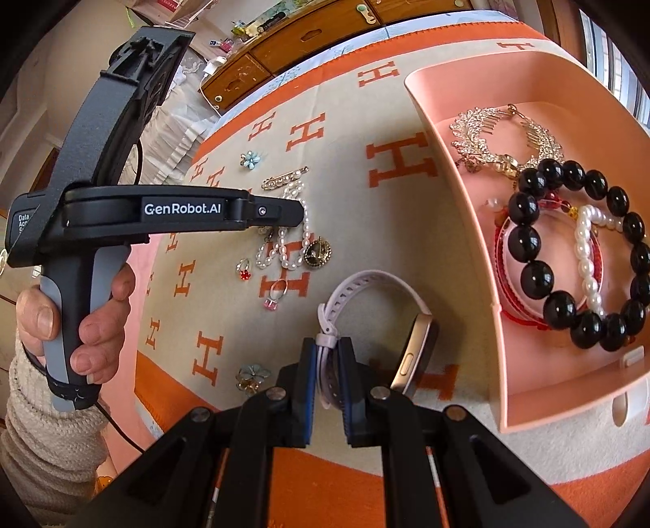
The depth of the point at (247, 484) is 4.1 cm.
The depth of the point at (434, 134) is 8.5 cm.
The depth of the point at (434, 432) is 6.3 cm.
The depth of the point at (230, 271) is 21.3 cm.
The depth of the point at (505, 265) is 8.8 cm.
